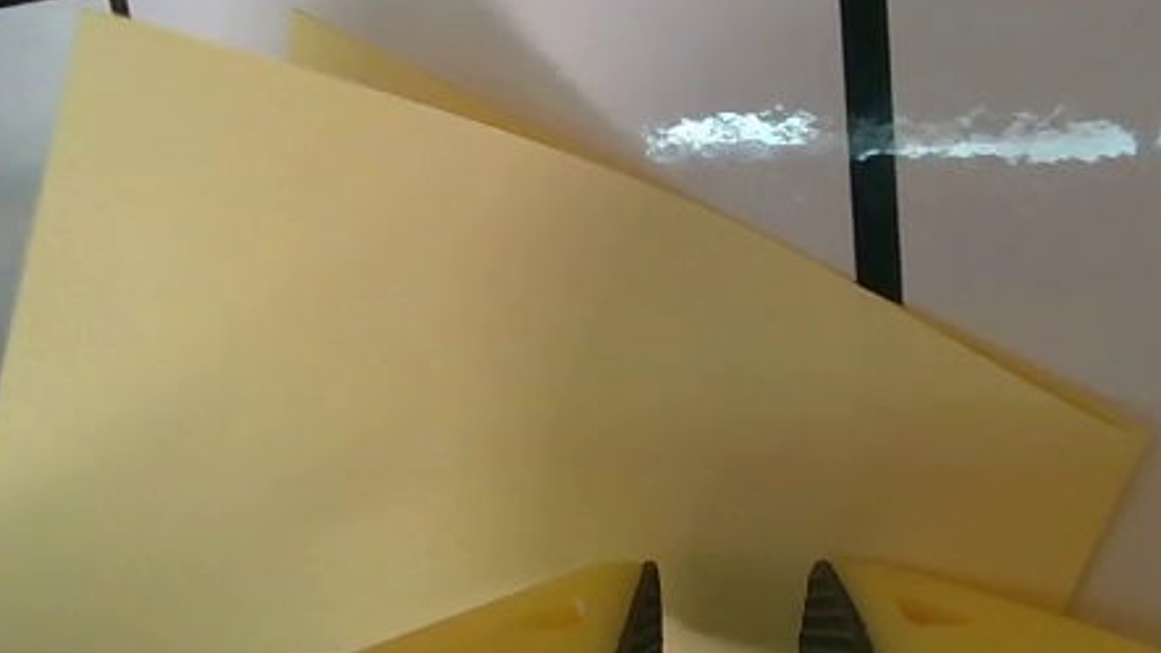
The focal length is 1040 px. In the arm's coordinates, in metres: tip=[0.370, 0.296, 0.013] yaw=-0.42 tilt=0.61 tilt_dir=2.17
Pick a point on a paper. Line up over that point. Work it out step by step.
Paper: at (543, 350)
Spot straight below the gripper: (758, 599)
Error right in the image: about -0.021 m
Error up in the image: about 0.021 m
Image right, in the arm's axes = (cos(yaw), sin(yaw)) = (cos(-0.42), sin(-0.42)) = (0.913, -0.408)
Image up, in the arm's axes = (-sin(yaw), cos(yaw)) = (0.408, 0.913)
Move = error right * image right + error up * image up = -0.021 * (0.913, -0.408) + 0.021 * (0.408, 0.913) = (-0.011, 0.028) m
Target = tip + move = (0.370, 0.296) + (-0.011, 0.028) = (0.359, 0.324) m
Length of the move = sqrt((-0.011)^2 + 0.028^2) = 0.030 m
Lined up before moving (within 0.02 m)? 0.030 >= 0.02, so no
